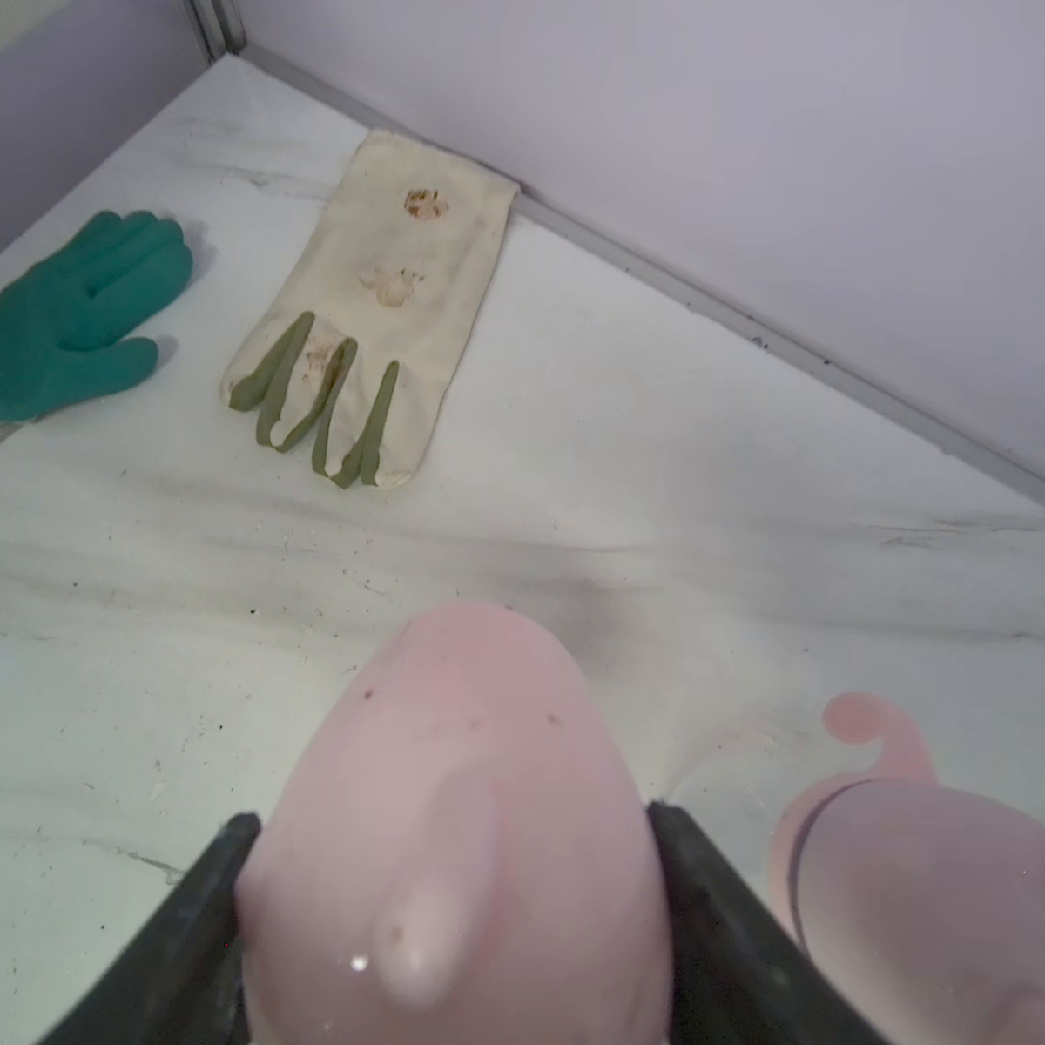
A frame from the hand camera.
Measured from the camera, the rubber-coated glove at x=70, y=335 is 388 millimetres away.
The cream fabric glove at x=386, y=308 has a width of 137 millimetres.
